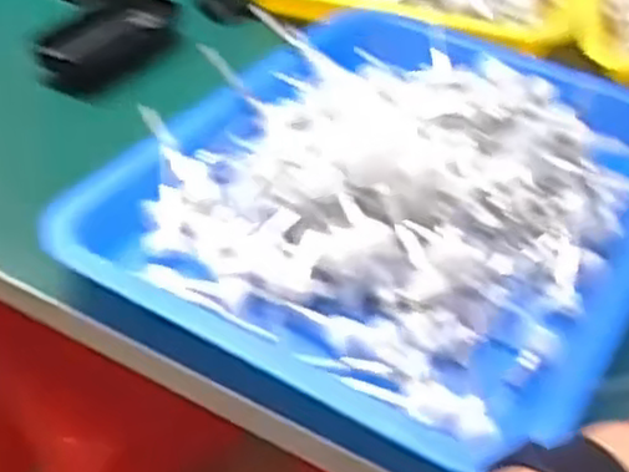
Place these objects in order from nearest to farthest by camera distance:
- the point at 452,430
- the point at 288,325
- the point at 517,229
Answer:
the point at 452,430, the point at 288,325, the point at 517,229

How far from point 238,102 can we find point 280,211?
4.31 inches

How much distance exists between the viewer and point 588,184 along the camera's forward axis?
1.522 feet

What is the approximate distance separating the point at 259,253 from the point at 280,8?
278 mm

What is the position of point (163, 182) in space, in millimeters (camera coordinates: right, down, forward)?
(-78, -27, 454)

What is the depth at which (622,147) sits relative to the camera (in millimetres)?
508

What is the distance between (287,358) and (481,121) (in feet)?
0.585

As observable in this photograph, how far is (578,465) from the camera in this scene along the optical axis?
10.55 inches

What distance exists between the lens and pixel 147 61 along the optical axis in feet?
2.013

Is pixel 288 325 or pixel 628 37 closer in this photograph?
pixel 288 325

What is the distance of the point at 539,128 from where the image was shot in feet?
1.594

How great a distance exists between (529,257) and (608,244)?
44mm

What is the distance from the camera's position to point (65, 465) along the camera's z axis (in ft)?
2.378

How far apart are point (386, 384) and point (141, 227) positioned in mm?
155

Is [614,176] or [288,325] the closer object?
[288,325]

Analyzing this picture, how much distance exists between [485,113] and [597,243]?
92mm

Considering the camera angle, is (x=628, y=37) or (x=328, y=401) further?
(x=628, y=37)

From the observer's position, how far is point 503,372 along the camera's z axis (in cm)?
39.8

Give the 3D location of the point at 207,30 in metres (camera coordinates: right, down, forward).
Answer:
(-0.077, -0.146, 0.630)

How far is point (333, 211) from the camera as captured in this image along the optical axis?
43.3 cm

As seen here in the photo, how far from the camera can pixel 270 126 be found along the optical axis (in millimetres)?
520

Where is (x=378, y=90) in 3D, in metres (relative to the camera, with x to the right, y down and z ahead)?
(0.034, -0.078, 0.476)

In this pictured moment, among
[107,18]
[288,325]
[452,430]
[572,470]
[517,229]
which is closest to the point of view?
[572,470]
